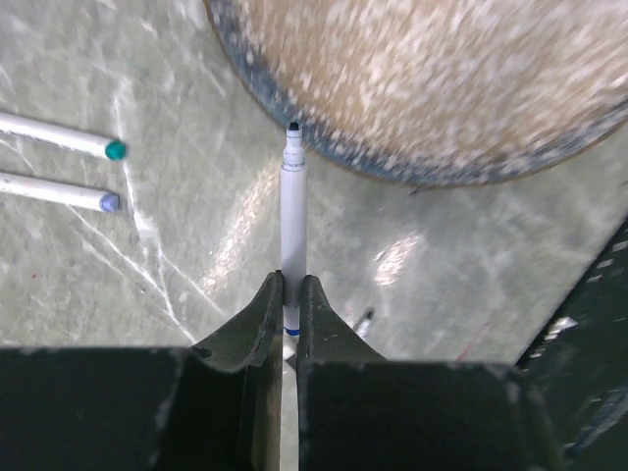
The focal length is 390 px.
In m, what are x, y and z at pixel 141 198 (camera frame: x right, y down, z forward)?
(-0.112, -0.026, 0.251)

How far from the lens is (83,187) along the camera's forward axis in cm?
25.1

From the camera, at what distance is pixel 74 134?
23.9 cm

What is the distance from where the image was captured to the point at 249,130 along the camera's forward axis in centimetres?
23.7

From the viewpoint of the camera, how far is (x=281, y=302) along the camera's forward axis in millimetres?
111

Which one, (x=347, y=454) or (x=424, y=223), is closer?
(x=347, y=454)

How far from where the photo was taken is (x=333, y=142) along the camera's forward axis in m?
0.218

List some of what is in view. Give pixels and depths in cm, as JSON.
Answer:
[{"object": "plate", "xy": [442, 78], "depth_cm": 21.5}, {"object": "pen", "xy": [291, 216], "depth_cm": 13.1}]

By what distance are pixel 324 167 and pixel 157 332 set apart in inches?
6.43

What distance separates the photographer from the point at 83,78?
0.238 m

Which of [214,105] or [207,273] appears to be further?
[207,273]

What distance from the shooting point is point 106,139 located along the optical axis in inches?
9.43

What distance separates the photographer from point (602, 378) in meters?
0.249

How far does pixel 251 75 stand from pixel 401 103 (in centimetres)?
8.6

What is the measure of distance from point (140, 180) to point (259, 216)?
8.1cm

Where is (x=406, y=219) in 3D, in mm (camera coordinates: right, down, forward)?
(59, -12, 241)

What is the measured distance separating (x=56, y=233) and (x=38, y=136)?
6.4 centimetres
